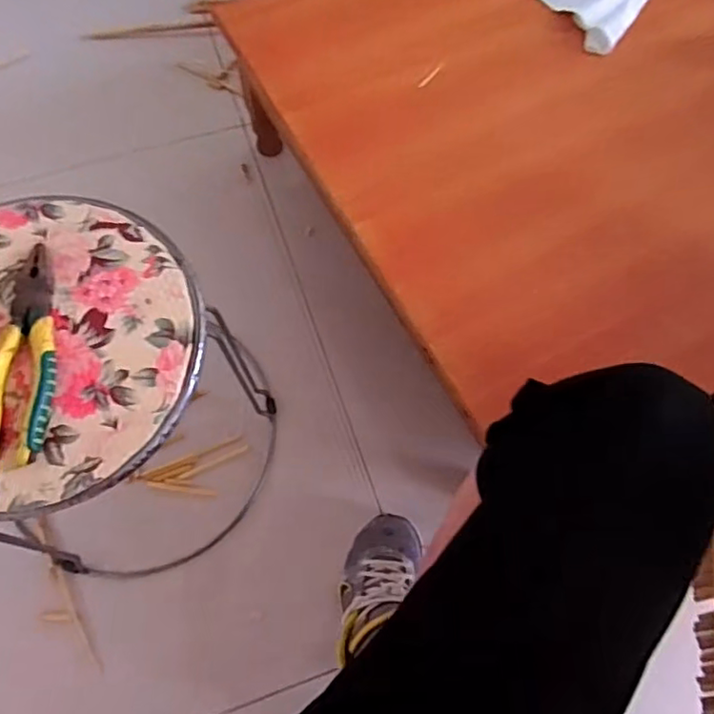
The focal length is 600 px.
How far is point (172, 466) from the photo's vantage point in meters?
0.784

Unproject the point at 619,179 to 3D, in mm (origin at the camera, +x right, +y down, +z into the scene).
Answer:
(290, -196, 665)

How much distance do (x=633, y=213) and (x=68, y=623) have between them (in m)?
0.795

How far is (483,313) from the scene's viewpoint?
60.5 cm

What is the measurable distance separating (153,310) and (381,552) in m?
0.390

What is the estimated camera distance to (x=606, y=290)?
0.622m

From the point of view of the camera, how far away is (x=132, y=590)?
0.751 meters

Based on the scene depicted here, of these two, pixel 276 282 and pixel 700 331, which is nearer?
pixel 700 331

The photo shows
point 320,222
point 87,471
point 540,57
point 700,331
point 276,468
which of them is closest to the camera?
point 87,471

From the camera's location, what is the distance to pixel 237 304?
893 mm

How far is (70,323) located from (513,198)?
45.6 cm

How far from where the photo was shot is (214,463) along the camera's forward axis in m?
0.789

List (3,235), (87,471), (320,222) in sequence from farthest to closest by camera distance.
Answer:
(320,222)
(3,235)
(87,471)

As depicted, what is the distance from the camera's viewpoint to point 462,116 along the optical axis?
0.671 meters

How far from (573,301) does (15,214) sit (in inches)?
21.34

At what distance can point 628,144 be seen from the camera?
0.682 meters

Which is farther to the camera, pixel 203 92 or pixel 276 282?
pixel 203 92

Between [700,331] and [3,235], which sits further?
[700,331]

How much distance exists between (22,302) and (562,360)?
19.46 inches

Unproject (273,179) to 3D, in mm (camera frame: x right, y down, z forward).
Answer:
(-132, -279, 944)

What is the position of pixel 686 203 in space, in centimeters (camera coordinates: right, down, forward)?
(36.1, -16.8, 65.9)

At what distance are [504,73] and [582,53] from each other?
110 mm

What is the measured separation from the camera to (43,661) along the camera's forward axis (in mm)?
702
